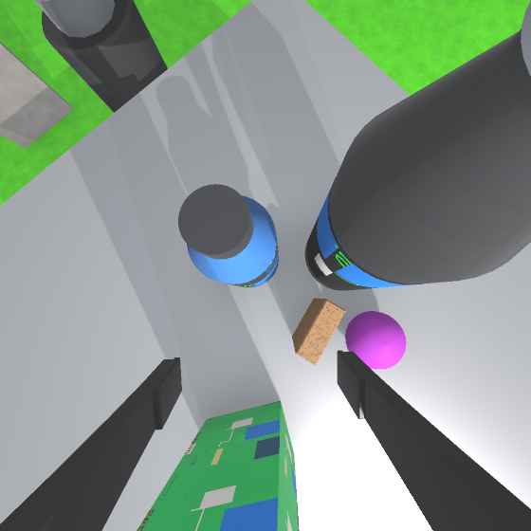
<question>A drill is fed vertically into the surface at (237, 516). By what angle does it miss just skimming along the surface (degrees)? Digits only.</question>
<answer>0</answer>
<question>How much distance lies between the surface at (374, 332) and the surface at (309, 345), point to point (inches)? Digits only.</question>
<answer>2</answer>
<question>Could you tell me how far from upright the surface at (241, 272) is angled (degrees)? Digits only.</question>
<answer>28</answer>
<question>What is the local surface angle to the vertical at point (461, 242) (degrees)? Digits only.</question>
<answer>25</answer>
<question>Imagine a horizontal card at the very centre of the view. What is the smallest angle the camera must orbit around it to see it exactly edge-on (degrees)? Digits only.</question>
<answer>82</answer>
